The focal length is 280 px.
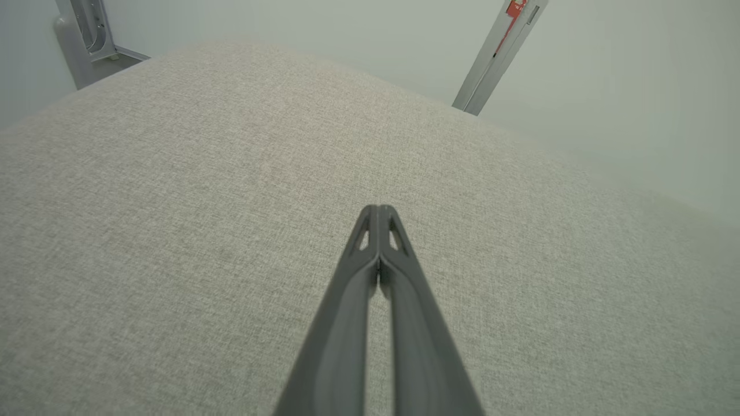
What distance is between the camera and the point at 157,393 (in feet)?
0.383

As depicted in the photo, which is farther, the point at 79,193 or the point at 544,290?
the point at 544,290

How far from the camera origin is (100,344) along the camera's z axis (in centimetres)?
12.1

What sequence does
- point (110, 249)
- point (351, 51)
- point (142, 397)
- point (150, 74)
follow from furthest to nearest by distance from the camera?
point (351, 51) > point (150, 74) > point (110, 249) > point (142, 397)

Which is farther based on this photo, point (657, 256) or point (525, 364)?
point (657, 256)

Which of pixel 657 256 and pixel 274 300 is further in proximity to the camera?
pixel 657 256

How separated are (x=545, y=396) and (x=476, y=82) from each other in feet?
2.159

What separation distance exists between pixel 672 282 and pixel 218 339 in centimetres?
37.7

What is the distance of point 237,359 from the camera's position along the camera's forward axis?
0.431 feet

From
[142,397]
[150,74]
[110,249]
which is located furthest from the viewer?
[150,74]

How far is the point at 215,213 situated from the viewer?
17.5cm

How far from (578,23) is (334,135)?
0.611 m

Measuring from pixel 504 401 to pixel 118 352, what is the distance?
7.60 inches

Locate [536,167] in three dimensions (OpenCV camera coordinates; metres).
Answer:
(0.195, -0.037, 0.328)

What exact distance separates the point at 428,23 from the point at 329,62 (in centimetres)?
33.8

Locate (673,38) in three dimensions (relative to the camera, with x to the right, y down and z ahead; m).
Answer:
(0.608, -0.322, 0.521)

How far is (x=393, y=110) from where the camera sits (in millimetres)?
328

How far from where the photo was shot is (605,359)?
0.589ft

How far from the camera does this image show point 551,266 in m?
0.220

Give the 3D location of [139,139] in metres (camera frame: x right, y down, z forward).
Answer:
(-0.167, -0.044, 0.201)

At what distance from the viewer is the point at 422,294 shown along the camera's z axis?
68 mm

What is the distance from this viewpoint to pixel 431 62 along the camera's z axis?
0.655 m

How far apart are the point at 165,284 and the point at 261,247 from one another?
50mm
